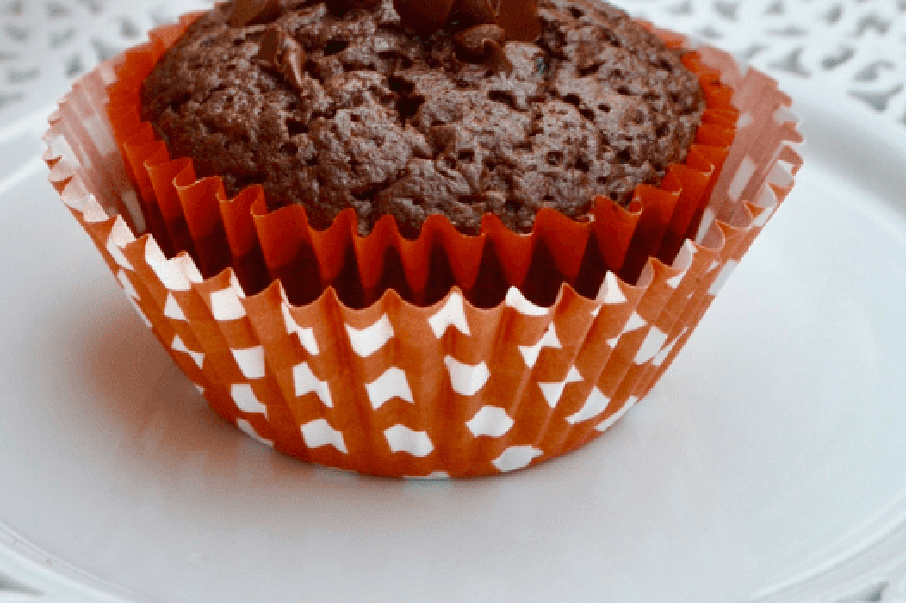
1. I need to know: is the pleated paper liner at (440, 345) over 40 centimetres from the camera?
No.
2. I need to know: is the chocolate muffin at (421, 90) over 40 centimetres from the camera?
No.
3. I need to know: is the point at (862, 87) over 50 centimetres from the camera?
No.
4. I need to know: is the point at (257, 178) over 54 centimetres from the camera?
No.
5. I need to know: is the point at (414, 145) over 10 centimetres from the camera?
Yes.
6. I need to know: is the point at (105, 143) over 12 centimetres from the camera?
Yes.
